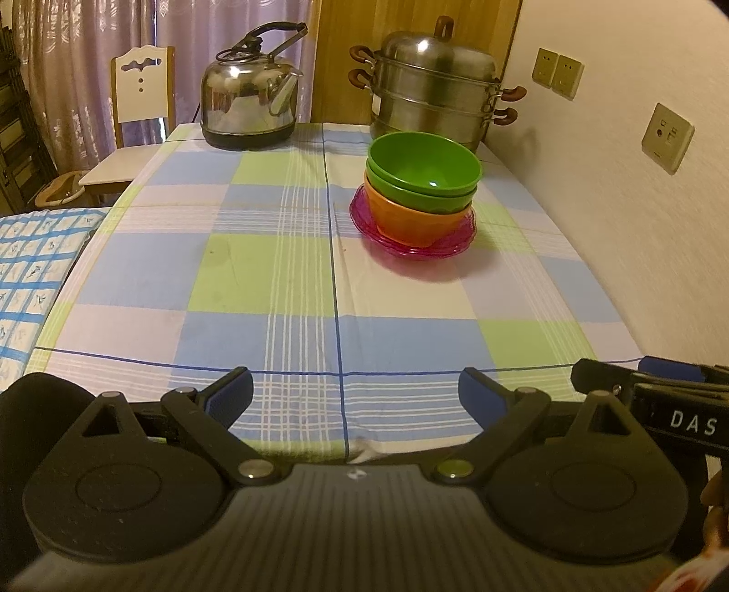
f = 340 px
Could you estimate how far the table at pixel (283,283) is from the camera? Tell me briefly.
Looks like 41.2 cm.
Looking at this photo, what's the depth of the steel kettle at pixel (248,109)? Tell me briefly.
That's 60.8 cm.
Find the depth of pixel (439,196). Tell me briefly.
The camera is 37.2 cm from pixel (439,196).
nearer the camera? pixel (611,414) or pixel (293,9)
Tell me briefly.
That would be pixel (611,414).
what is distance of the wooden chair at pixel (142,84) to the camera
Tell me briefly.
Maybe 120.2 cm.
